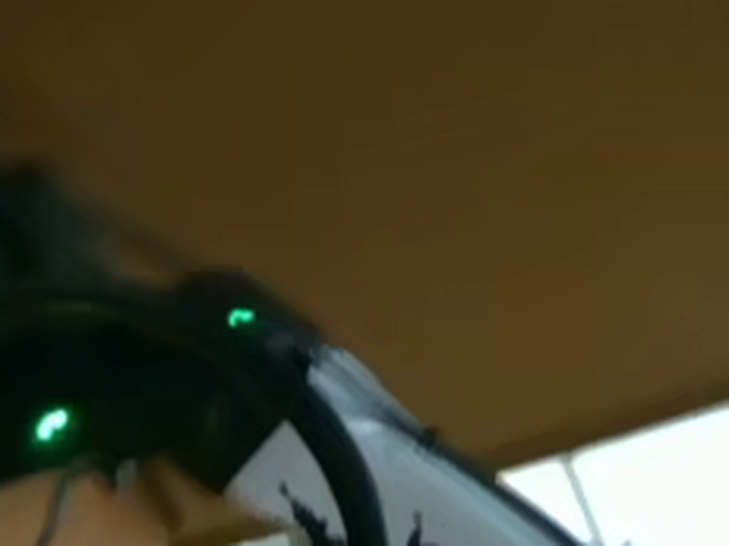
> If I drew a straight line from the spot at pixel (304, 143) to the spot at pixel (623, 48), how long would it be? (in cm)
about 29.5 cm
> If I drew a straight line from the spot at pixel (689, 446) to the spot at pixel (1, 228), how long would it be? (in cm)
about 268.4 cm
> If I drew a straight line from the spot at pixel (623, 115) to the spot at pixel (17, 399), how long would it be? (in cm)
about 62.4 cm
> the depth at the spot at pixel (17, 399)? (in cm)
about 40.6 cm
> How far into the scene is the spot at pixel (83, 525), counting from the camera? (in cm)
about 91.0 cm
